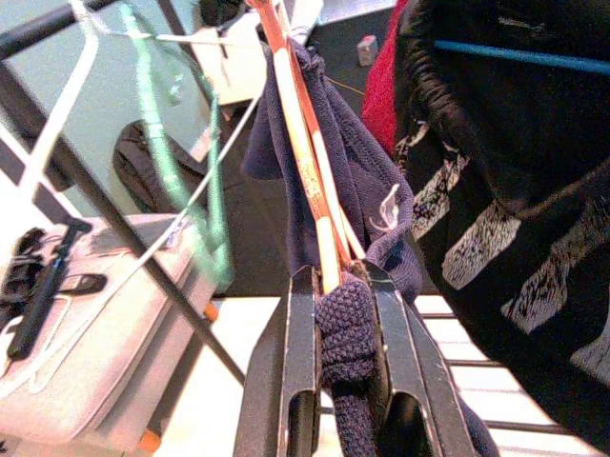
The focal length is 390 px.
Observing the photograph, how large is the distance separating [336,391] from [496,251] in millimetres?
290

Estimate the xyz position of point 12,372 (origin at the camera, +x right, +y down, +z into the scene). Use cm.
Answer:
(-59.5, 29.1, 77.0)

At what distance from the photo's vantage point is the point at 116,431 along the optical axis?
0.774 m

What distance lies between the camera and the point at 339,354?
0.075m

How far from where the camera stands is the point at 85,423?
0.704m

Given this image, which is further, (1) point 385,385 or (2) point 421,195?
(2) point 421,195

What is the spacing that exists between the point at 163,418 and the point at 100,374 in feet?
1.208

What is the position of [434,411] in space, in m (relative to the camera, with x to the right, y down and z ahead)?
(0.020, 0.031, 0.065)

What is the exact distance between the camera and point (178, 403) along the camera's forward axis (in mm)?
1061

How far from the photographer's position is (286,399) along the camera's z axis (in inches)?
2.53

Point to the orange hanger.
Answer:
(307,162)

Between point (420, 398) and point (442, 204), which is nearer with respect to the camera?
point (420, 398)

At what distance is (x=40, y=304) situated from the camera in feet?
2.814

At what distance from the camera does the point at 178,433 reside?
3.250ft

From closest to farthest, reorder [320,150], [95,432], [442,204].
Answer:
[320,150] → [442,204] → [95,432]

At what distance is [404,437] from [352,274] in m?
0.040

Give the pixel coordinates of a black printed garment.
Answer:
(515, 200)

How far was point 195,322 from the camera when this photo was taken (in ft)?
1.734

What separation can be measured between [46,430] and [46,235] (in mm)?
616
